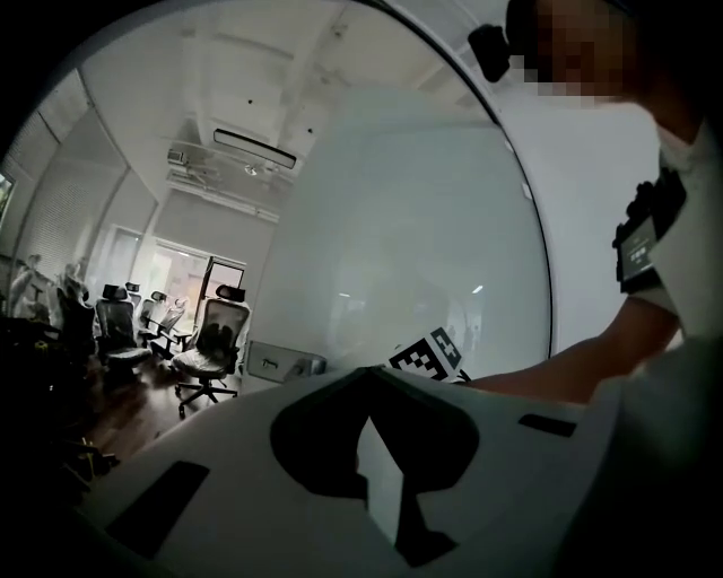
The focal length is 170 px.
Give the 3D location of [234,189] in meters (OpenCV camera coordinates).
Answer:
(-2.431, -1.871, 2.520)

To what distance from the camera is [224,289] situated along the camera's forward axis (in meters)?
1.546

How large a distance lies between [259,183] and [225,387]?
3448 mm

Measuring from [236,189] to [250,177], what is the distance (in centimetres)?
35.1

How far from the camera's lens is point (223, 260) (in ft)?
8.929

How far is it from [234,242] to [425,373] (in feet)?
12.230

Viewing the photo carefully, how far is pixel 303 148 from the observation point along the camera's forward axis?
87.02 inches

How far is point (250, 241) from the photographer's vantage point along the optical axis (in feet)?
9.519

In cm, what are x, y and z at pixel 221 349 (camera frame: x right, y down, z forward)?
(-138.0, 61.1, 134.2)

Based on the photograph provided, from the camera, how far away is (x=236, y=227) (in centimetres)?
275.8

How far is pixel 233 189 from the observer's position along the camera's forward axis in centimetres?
250.8

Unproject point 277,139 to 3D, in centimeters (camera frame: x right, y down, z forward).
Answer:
(-129.7, -225.9, 194.7)

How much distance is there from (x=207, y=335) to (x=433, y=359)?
211.0cm

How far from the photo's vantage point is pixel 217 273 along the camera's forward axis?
2723 mm

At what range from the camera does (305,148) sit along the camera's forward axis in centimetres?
220.5

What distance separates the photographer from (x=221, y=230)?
2.618 m
